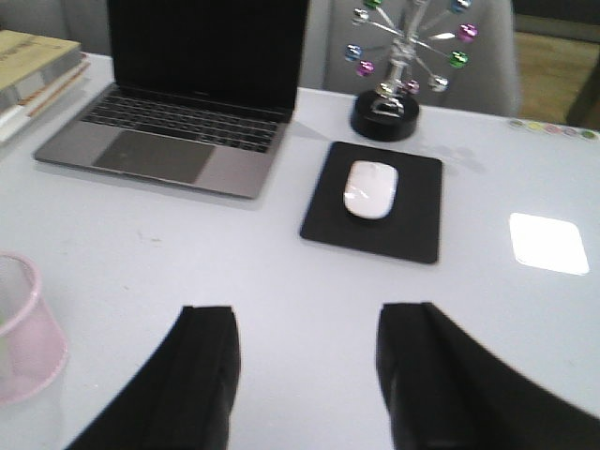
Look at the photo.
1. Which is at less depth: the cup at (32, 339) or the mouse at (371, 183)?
The cup.
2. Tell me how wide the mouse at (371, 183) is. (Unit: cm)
6.2 cm.
